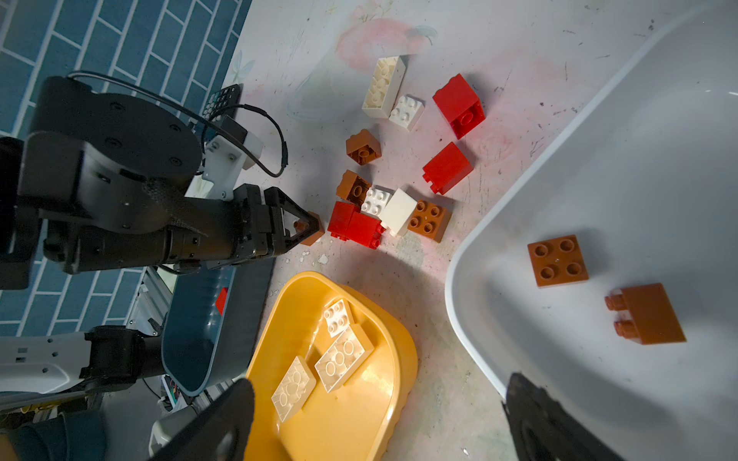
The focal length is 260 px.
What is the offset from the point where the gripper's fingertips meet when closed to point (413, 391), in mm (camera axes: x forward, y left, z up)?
(160, -39, -88)

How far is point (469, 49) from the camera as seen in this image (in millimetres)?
290

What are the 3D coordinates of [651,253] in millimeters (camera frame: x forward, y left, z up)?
(182, -194, -8)

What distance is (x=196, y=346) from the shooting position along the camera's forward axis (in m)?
0.437

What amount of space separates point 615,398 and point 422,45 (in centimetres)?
37.7

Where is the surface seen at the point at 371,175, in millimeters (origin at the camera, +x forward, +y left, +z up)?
(333, 4, 77)

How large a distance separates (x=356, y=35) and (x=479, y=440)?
0.499 meters

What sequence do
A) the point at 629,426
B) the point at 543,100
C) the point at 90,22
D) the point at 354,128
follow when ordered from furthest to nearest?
1. the point at 90,22
2. the point at 354,128
3. the point at 543,100
4. the point at 629,426

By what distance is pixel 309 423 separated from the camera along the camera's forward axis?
308mm

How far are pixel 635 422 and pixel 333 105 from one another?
44.5 cm

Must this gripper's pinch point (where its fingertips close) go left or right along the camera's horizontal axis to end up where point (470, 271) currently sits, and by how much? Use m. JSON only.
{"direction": "right", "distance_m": 0.078}

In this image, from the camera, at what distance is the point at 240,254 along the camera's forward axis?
235mm

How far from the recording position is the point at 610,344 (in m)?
0.185

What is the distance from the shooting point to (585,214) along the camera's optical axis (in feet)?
0.679

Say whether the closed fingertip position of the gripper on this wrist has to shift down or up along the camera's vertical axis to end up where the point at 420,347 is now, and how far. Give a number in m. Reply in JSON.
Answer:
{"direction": "down", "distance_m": 0.050}

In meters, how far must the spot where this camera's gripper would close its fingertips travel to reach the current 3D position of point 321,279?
0.169

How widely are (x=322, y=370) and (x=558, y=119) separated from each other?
13.01 inches

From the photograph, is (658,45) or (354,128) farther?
(354,128)

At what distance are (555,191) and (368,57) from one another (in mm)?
309

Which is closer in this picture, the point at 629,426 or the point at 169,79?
the point at 629,426

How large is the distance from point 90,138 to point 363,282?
0.240m

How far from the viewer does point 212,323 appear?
456 mm

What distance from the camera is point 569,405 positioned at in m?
0.191

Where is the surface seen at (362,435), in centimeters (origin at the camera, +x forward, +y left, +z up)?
(27.1, 1.3, -19.1)

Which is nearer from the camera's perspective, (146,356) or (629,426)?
(629,426)

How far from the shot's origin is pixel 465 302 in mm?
200

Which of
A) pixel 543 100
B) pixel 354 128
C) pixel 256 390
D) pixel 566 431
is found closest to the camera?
pixel 566 431
